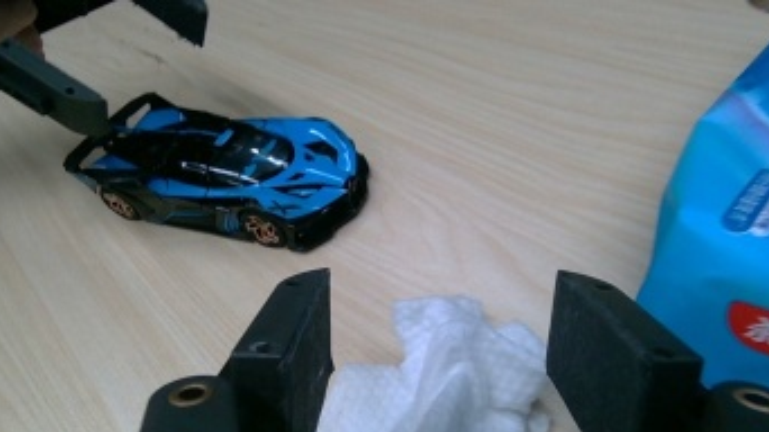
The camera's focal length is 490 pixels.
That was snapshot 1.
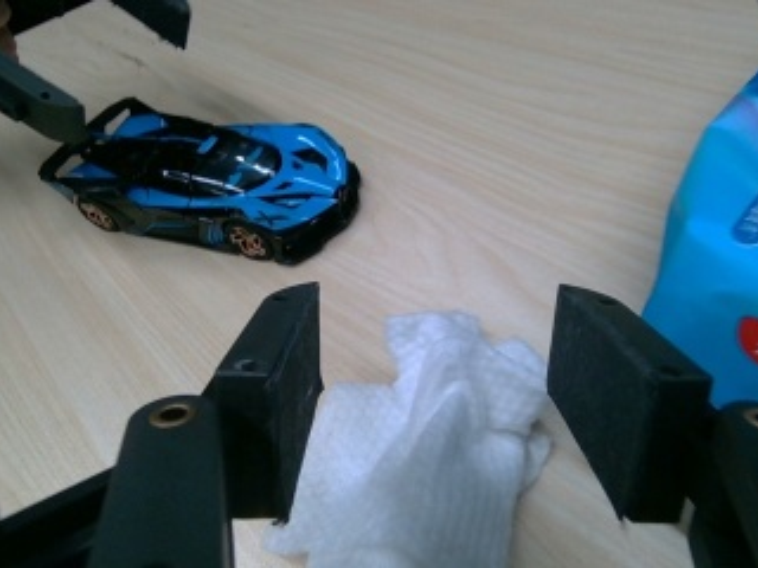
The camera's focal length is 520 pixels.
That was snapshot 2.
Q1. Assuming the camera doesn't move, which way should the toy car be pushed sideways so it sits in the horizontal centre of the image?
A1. right

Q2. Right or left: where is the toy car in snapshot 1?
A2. left

